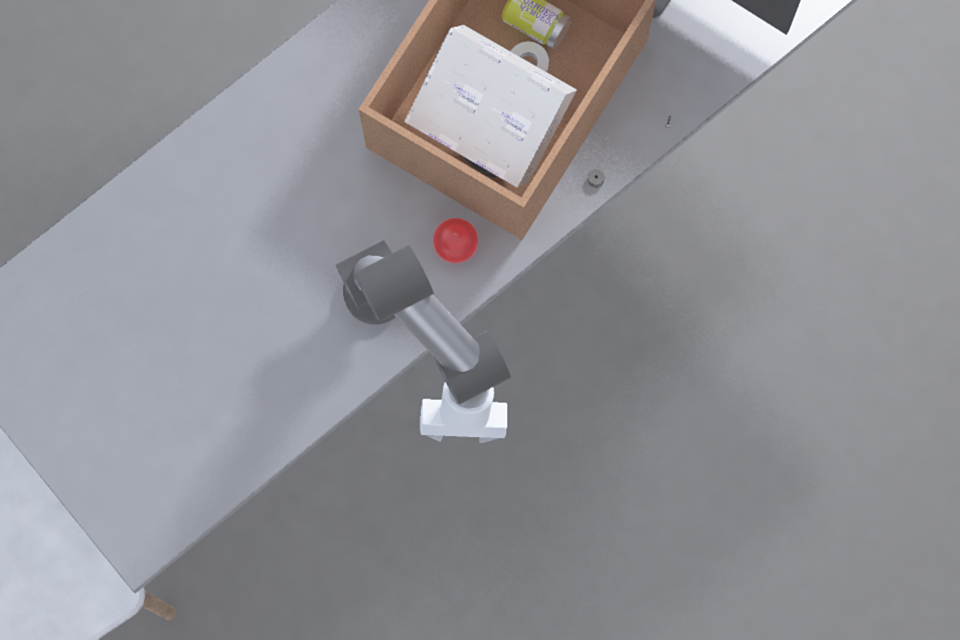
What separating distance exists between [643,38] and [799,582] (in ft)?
4.215

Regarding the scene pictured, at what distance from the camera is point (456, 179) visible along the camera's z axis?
12.009 ft

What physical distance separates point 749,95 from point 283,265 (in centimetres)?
134.8

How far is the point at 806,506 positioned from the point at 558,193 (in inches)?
42.97

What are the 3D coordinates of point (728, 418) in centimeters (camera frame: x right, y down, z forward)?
(49.3, 19.5, 461.4)

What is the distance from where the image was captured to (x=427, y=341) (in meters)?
3.264

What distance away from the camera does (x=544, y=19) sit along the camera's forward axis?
3.795 meters

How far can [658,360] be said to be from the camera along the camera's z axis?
4.638 metres

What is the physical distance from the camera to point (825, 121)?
4734 millimetres

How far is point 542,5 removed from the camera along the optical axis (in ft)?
12.478

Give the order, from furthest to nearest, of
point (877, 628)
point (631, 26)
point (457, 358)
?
1. point (877, 628)
2. point (631, 26)
3. point (457, 358)

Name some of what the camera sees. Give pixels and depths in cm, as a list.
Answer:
- box (490, 105): 362.3 cm
- gear (596, 178): 380.9 cm

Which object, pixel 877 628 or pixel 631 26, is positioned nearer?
pixel 631 26

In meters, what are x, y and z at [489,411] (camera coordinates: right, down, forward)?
(0.014, 0.135, 3.434)

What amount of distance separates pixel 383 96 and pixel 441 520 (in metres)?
1.180

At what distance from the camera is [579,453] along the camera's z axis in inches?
181.16

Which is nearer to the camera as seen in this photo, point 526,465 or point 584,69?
point 584,69

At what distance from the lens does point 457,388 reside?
10.872 ft
